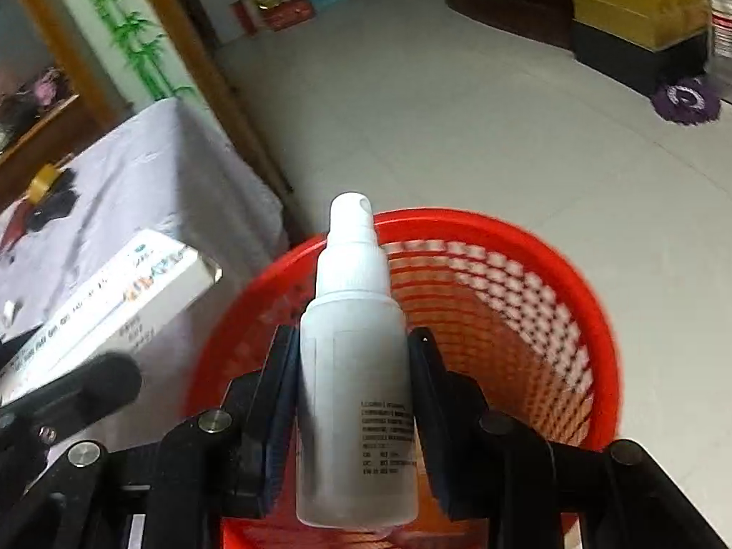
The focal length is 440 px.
1. To pick up the white spray bottle, how wide is it across? Answer in cm.
2.8 cm
2. Find the depth of the white spray bottle. Answer in cm.
10.5 cm
3. If I'm looking through this camera, how far away is the red basket? Answer in cm.
21.1 cm
4. Please give distance of the white spray bottle at [354, 374] from the red basket at [535, 302]. Answer in cm.
14.2 cm
